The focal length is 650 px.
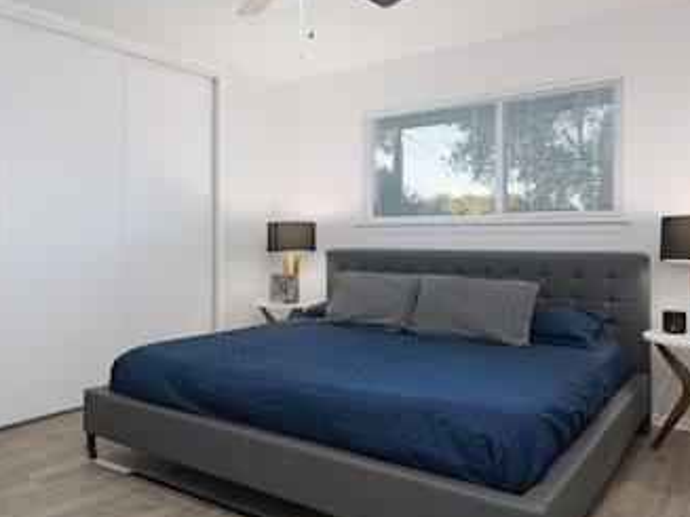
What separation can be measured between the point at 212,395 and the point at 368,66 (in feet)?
10.3

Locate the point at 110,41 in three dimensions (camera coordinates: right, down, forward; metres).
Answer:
(-1.57, -1.45, 4.11)

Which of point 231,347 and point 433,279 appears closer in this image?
point 231,347

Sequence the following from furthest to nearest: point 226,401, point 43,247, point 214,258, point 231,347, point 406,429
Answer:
point 214,258 → point 43,247 → point 231,347 → point 226,401 → point 406,429

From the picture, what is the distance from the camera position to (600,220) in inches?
162

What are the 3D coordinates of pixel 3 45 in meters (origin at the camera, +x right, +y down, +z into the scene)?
(-2.00, -1.24, 3.53)

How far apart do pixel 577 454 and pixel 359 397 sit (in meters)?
0.78

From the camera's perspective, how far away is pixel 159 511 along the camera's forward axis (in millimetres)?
2652

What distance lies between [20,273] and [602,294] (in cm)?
345

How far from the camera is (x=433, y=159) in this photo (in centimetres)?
479

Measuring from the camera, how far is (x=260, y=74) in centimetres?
528

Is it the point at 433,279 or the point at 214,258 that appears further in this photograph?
the point at 214,258

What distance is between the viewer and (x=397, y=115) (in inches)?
193

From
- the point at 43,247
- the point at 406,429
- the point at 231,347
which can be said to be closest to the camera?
the point at 406,429

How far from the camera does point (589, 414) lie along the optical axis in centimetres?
276

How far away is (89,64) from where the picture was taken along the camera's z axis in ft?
13.2

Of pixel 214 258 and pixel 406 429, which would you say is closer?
pixel 406 429

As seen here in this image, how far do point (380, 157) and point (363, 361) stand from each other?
2.41 m

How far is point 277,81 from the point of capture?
5.50 m

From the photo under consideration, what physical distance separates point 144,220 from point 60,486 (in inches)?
81.3

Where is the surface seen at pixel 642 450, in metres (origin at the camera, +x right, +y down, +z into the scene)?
(1.53, 0.99, 3.59)

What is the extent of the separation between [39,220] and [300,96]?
2487mm

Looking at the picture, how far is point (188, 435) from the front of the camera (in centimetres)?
277
